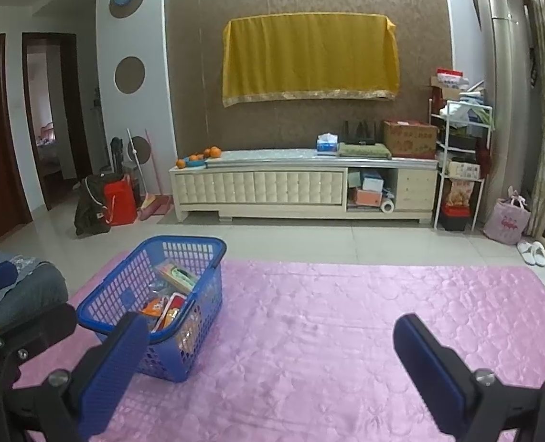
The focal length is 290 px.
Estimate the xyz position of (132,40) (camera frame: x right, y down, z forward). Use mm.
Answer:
(-935, -1222, 1528)

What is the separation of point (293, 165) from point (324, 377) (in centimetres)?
131.3

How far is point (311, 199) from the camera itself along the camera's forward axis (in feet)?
5.321

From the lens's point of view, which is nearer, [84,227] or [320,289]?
[320,289]

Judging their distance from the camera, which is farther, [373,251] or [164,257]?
[373,251]

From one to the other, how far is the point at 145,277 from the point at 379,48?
173.1cm

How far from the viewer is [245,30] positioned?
4.899 feet

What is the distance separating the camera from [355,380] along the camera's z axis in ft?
1.124

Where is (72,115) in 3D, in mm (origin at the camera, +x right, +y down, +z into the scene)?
(-2198, -1190, 2538)

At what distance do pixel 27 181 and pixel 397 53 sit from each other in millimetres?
3143

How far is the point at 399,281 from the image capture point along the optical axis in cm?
52.3

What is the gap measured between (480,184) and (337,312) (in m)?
1.479

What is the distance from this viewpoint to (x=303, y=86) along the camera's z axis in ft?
5.355

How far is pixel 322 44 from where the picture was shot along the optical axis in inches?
59.12

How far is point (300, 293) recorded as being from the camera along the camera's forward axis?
1.689 feet

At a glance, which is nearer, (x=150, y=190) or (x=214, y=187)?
(x=214, y=187)

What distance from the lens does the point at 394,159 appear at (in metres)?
1.476

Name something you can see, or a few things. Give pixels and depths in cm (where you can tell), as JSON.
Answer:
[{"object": "snack packets", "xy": [169, 312]}, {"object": "cloth", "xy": [341, 360], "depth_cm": 37.6}]
